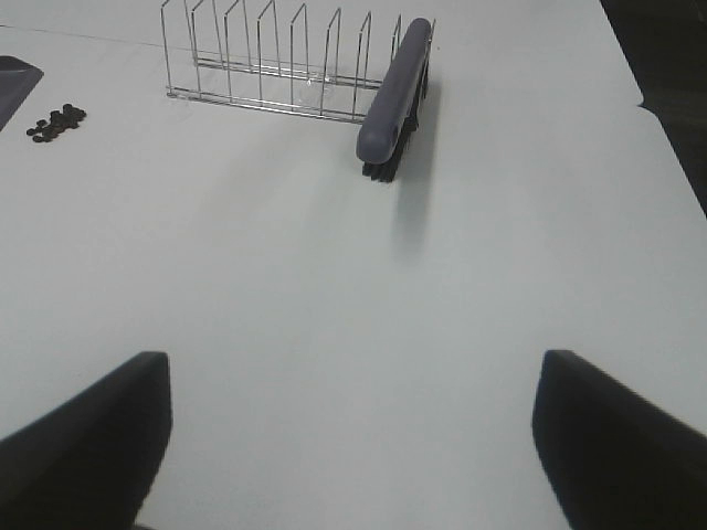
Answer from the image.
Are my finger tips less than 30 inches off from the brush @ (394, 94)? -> yes
